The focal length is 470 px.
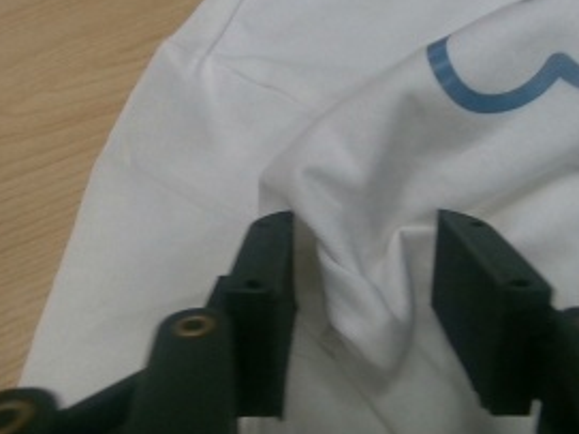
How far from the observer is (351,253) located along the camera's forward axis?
0.099 m

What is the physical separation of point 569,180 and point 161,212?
10.4cm

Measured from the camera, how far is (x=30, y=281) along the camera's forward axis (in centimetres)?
12.9

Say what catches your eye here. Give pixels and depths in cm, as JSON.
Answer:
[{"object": "shirt", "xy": [524, 180], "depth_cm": 9.9}]

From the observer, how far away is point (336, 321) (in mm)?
96

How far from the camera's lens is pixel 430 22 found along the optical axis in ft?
0.479

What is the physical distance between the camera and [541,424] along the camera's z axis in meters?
0.066

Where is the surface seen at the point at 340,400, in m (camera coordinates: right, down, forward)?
(0.011, 0.038, 0.096)

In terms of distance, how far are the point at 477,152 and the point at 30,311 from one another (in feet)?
0.390

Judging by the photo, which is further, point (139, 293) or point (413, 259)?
point (139, 293)

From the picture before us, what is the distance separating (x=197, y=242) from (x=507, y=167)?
0.263ft

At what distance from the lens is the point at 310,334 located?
0.098 metres

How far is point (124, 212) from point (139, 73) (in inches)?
1.94

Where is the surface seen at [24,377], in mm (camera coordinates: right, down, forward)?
(-66, 40, 119)

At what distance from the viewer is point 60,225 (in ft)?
0.443

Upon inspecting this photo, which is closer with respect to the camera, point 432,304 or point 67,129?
point 432,304

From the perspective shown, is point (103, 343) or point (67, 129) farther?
point (67, 129)

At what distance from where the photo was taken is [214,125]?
0.143m
